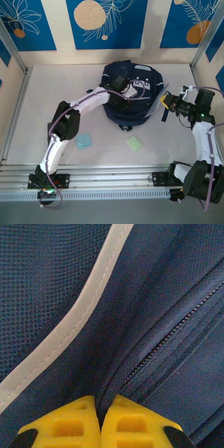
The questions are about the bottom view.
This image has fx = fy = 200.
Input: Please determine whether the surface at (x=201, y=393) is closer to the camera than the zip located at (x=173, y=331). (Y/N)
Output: N.
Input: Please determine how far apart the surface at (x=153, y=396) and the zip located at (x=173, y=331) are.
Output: About 4.1 cm.
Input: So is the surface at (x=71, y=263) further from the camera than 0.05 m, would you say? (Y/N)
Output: Y.
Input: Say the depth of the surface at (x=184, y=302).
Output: About 8.0 cm.
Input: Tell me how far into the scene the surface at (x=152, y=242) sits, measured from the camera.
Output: About 9.9 cm.
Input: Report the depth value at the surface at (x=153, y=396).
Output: About 10.7 cm.
